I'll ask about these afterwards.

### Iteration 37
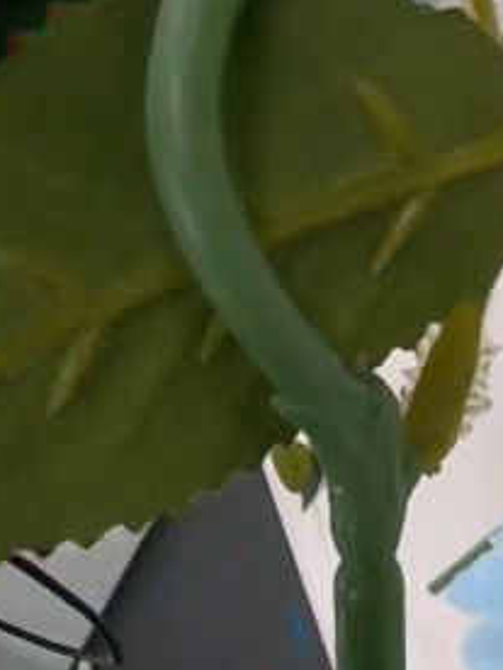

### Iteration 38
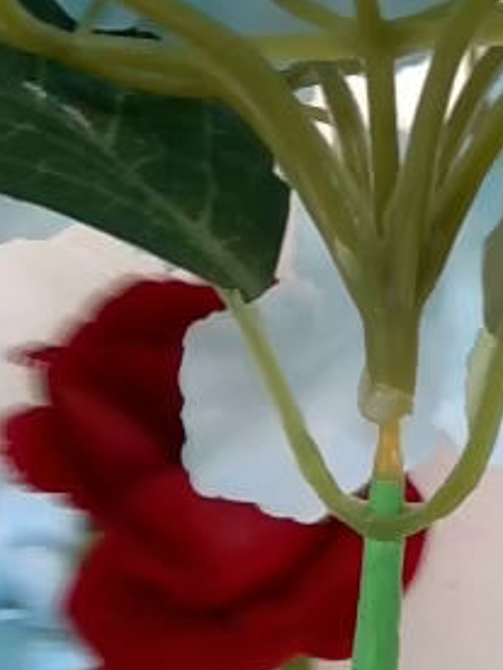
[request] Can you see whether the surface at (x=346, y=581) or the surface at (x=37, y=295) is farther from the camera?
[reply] surface at (x=37, y=295)
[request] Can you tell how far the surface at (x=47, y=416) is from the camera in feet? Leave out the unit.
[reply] 0.6
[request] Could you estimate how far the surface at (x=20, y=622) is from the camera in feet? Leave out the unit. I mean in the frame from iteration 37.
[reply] 9.9
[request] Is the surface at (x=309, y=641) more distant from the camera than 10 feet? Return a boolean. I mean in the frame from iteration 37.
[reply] false
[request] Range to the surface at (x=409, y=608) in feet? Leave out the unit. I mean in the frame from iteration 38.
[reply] 0.7
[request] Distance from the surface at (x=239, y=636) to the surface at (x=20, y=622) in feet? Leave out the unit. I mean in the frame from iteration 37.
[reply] 3.3
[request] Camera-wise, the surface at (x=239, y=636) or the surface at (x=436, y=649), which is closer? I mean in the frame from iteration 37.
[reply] surface at (x=436, y=649)
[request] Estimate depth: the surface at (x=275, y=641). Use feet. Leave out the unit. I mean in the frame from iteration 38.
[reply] 0.6
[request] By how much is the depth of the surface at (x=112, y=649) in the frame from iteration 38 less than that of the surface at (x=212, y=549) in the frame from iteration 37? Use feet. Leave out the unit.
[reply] 8.1
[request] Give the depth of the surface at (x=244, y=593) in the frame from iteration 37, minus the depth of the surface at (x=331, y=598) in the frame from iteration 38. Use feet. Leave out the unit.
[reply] 7.3
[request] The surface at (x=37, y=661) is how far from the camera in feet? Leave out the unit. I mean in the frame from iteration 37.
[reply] 10.2
